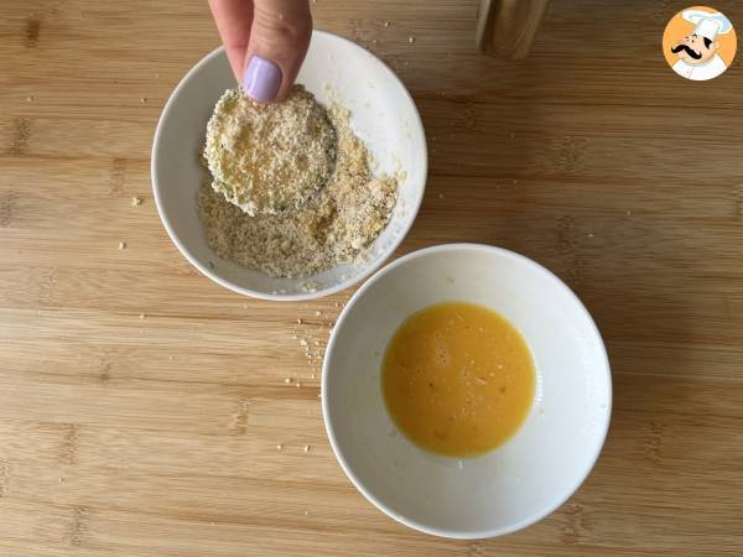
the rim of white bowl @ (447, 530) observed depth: 42.2 cm.
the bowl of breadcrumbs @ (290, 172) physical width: 11.7 cm.
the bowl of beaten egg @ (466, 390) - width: 12.5 cm.
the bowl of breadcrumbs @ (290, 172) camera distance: 45.1 cm.
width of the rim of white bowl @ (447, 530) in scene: 12.0 cm.
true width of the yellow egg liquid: 6.9 cm.
